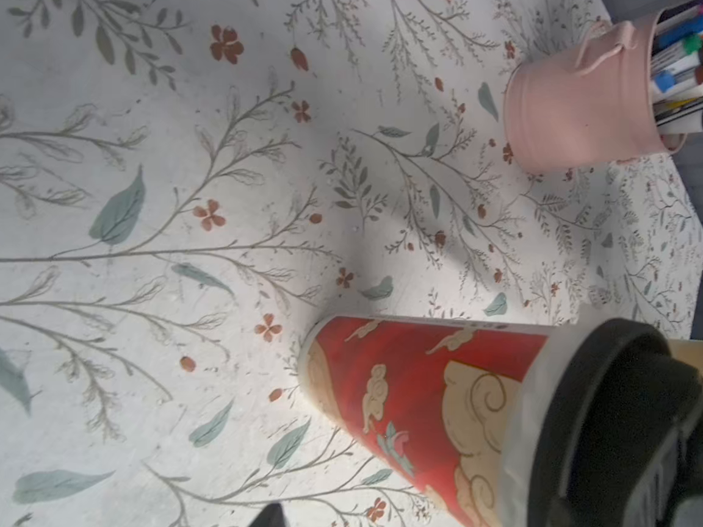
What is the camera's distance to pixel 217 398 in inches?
8.67

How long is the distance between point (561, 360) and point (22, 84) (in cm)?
21.6

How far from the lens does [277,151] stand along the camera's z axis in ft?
0.776

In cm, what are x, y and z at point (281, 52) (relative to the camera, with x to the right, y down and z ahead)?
(-3.6, -10.6, 23.6)

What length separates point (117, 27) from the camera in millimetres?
197

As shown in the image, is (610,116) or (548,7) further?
(548,7)

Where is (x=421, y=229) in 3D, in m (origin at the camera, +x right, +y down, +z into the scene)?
(0.052, -0.023, 0.295)

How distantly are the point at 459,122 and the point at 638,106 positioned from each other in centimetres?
12.3

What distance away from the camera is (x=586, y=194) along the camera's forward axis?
0.427 meters

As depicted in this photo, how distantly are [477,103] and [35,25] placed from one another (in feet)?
0.869

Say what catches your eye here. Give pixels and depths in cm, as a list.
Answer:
- pink pen holder [578, 105]: 29.0 cm

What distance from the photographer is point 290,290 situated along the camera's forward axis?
9.47 inches

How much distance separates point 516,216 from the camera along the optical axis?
0.357 m

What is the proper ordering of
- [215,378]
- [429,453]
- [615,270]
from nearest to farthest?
[429,453]
[215,378]
[615,270]

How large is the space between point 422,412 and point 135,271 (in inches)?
5.56

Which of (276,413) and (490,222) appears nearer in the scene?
(276,413)

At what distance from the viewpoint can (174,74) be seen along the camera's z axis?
0.209m

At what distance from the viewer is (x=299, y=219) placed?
0.798ft
